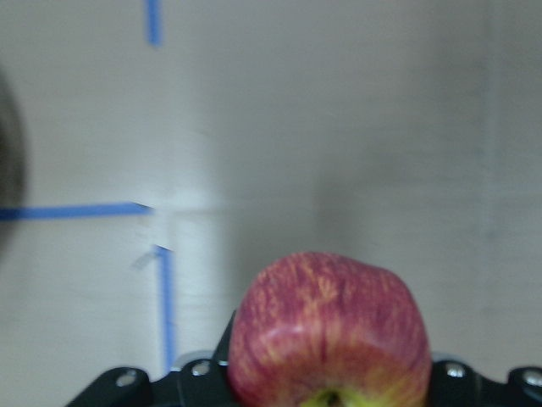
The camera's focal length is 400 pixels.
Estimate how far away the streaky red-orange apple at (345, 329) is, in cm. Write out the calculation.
True span: about 5.7 cm
Endpoints: (232, 329), (424, 329)
Span in pixels = 424 - 232 = 192 px
Distance = focal length * true span / span in pixels = 400 * 5.7 / 192 = 11.9 cm
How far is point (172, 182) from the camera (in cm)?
28.5
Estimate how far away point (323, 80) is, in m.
0.267
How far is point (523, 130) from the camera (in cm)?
26.6
